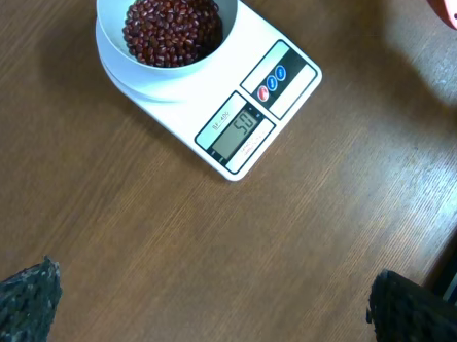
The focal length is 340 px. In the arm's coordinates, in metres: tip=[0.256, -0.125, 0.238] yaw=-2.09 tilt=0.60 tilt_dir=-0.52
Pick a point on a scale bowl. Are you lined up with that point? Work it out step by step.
Scale bowl: at (115, 4)
Going straight down, the gripper lands at: (218, 236)
Offset right in the picture: about -0.096 m
Offset up in the picture: about 0.209 m
Picture right, in the arm's axes = (cos(yaw), sin(yaw)) = (cos(-2.09), sin(-2.09)) = (-0.496, -0.868)
Picture up, in the arm's axes = (-sin(yaw), cos(yaw)) = (0.868, -0.496)
Move = offset right * picture right + offset up * picture up = -0.096 * (-0.496, -0.868) + 0.209 * (0.868, -0.496) = (0.229, -0.020) m
Target = tip + move = (0.256, -0.125) + (0.229, -0.020) = (0.485, -0.145) m
Distance to move = sqrt(0.229^2 + (-0.020)^2) = 0.230 m
Lined up (within 0.02 m)? 0.230 >= 0.02, so no
